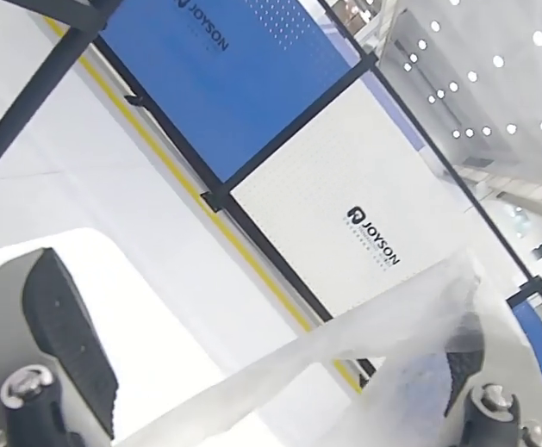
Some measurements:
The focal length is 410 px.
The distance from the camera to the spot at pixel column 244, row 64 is 2.22 m.
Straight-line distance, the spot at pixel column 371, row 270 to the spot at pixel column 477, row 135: 6.24 m.
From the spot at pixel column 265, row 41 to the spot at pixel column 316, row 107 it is 0.42 m.
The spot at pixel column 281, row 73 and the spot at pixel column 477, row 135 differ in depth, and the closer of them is the spot at pixel column 281, row 73.
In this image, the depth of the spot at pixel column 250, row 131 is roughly 2.29 m.
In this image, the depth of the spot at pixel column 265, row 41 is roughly 2.17 m.
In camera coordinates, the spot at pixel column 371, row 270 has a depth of 2.32 m.
